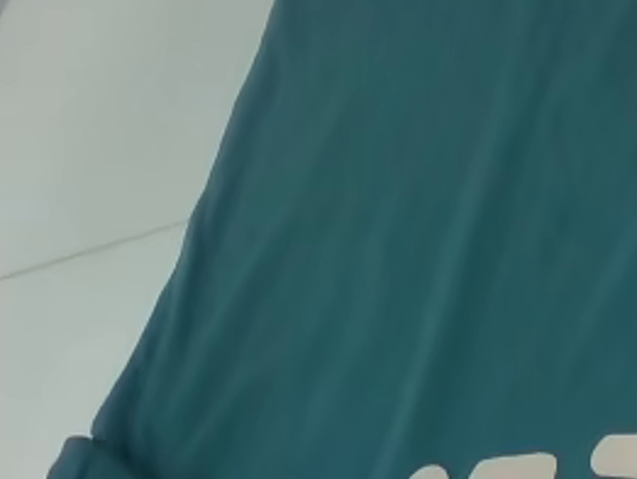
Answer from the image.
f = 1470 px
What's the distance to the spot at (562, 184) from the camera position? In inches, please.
17.1 in.
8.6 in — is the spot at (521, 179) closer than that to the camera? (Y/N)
N.
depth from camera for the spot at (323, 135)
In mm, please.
554 mm.
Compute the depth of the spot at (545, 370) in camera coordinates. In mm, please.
394 mm.
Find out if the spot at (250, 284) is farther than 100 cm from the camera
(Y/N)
N.
